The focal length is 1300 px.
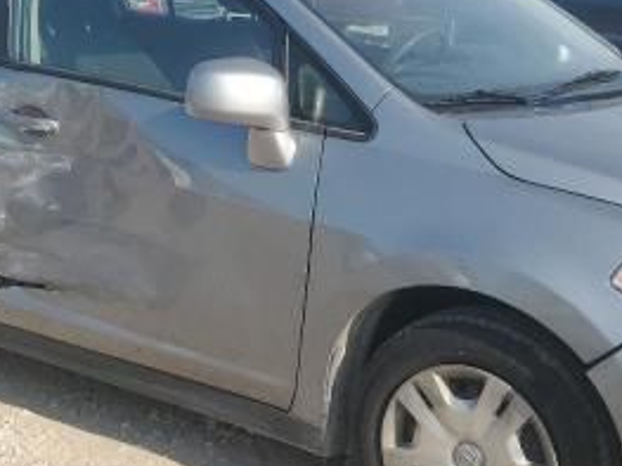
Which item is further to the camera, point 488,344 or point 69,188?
point 69,188

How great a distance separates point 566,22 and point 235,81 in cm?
156

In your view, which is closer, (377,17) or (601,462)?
(601,462)

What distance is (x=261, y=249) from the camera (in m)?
3.42

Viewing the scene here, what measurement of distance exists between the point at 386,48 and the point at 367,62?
0.45 feet

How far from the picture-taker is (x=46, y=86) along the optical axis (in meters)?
3.89

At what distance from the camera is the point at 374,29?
357 cm

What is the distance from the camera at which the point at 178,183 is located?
3563 millimetres

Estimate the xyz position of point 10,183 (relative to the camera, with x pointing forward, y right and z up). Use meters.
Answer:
(3.95, -0.91, 0.15)

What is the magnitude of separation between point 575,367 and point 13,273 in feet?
6.07

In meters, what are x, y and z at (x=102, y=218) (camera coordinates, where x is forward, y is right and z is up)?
(3.75, -0.60, 0.04)

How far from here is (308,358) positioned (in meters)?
3.39

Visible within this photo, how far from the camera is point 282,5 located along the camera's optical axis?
11.5 feet

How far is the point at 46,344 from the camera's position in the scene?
404cm

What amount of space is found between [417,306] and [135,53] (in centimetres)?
115

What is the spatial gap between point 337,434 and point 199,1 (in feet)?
4.17

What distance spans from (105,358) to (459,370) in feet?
4.03

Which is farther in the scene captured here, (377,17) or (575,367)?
(377,17)

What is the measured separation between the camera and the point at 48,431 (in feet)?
13.6

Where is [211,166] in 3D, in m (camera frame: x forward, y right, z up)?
(3.50, -0.27, 0.18)

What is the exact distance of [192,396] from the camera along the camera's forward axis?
12.1ft
